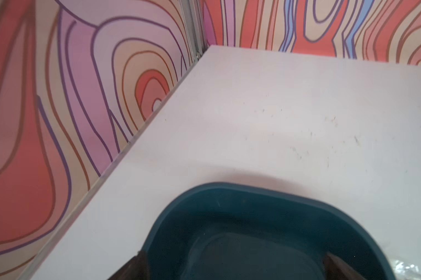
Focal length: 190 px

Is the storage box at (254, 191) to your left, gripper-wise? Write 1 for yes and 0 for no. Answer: 0
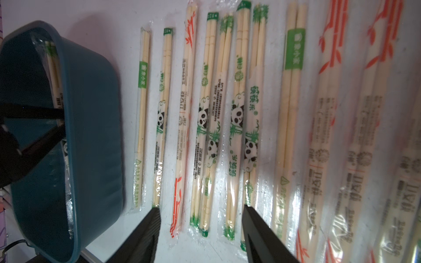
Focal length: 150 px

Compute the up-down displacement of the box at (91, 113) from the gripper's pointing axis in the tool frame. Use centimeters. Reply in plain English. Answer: You need 3.4 cm up.
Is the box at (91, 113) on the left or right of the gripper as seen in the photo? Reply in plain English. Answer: Left, judging by the image.
